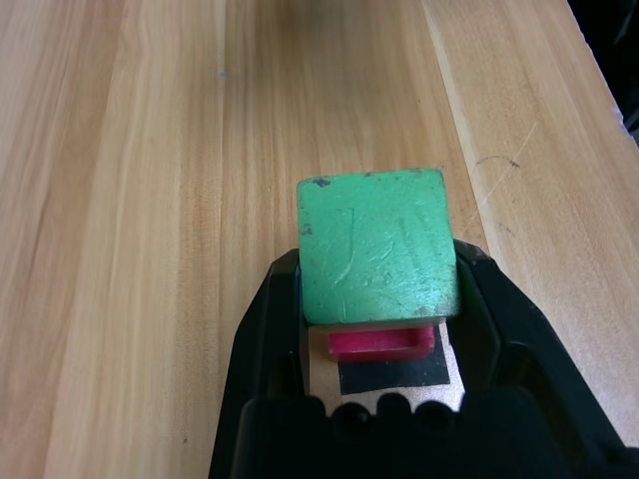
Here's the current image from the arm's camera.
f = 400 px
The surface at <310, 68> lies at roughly 253 millimeters from the camera.
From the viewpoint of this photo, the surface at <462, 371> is 102 millimeters away.
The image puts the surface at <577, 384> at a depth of 71 millimeters.
